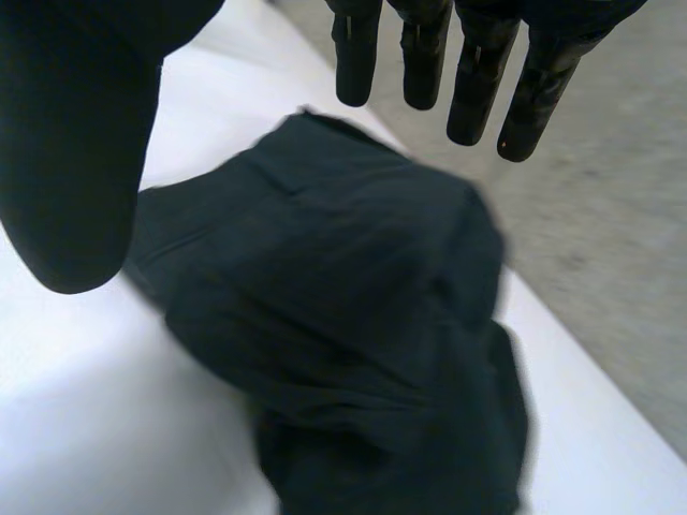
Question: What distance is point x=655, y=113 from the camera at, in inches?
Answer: 20.3in

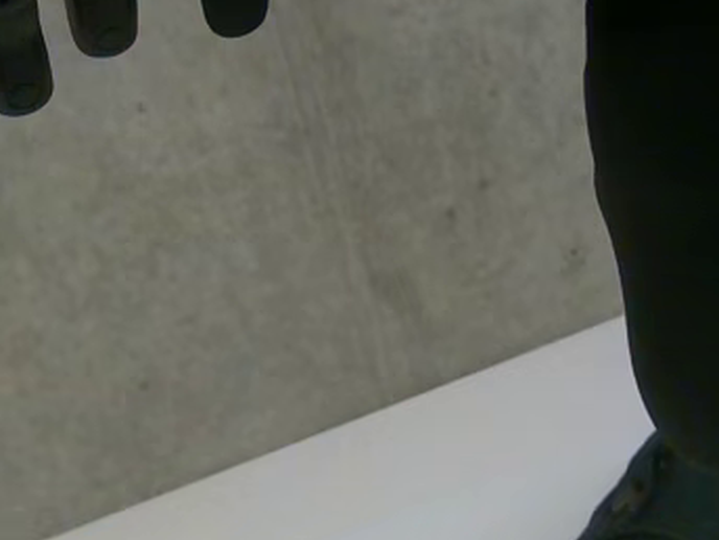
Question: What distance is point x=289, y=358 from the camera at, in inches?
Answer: 28.7in

